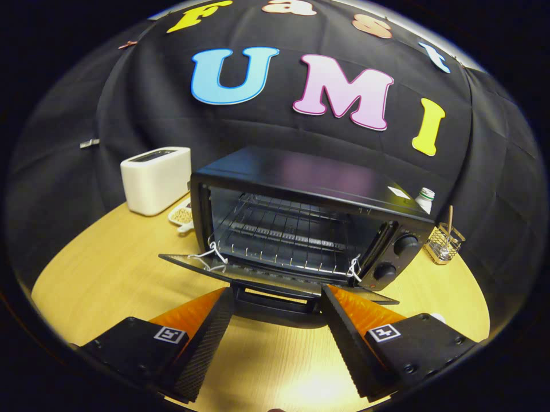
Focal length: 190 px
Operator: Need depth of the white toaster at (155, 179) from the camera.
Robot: 37.8 cm
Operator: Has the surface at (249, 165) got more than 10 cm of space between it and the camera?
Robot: yep
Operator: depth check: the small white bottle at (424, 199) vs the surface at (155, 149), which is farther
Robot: the surface at (155, 149)
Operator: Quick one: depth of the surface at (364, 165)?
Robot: 64.8 cm
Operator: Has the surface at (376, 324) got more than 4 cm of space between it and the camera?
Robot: yep
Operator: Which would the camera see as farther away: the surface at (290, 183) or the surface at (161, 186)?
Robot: the surface at (161, 186)
